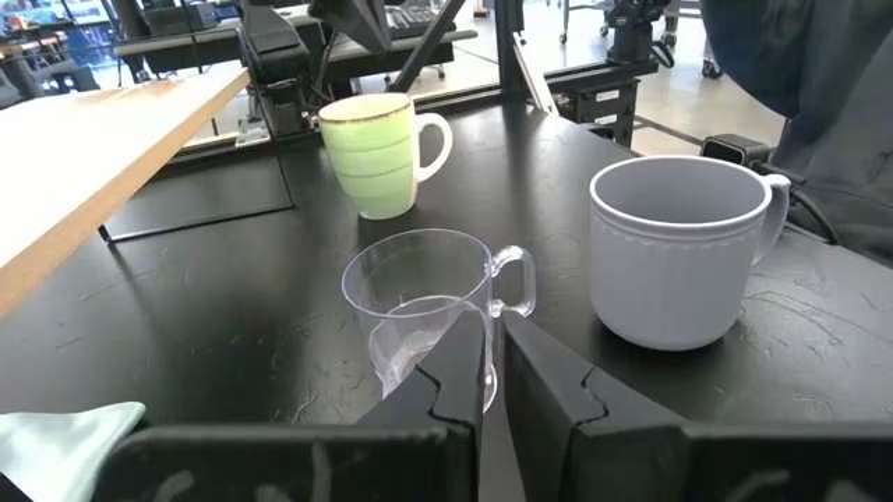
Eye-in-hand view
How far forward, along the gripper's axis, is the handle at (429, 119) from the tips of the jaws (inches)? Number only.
14
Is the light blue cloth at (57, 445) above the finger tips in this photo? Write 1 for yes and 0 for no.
0
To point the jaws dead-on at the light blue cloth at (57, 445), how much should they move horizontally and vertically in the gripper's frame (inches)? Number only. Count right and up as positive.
[-9, -5]
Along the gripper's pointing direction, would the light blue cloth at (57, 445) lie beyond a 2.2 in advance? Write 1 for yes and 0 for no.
1
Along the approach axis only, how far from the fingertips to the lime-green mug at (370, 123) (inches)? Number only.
12
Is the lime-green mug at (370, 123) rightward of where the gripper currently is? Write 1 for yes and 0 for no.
0
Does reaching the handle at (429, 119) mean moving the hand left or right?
left
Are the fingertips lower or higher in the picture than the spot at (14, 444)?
higher
